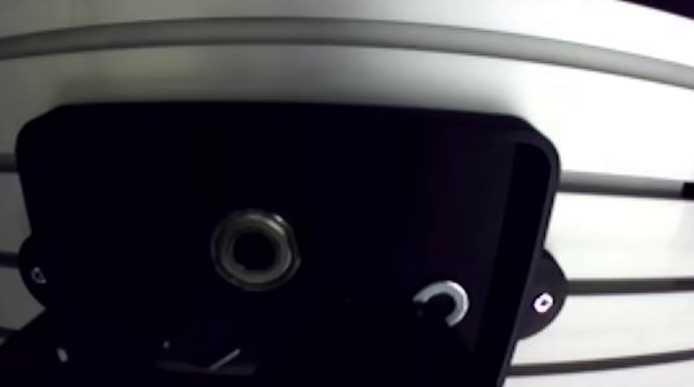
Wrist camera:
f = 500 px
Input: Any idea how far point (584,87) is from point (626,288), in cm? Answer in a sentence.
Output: Between point (584,87) and point (626,288), the distance is 10.4 cm.
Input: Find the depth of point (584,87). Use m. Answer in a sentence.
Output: The depth of point (584,87) is 0.167 m.
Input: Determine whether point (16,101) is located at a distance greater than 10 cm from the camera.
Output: Yes.
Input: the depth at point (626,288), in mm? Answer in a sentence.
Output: The distance from the camera to point (626,288) is 207 mm.
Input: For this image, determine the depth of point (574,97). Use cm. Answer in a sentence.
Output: In this image, the depth of point (574,97) is roughly 16.9 cm.
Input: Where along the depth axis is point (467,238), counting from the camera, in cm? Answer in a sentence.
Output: The distance between the lens and point (467,238) is 18.5 cm.
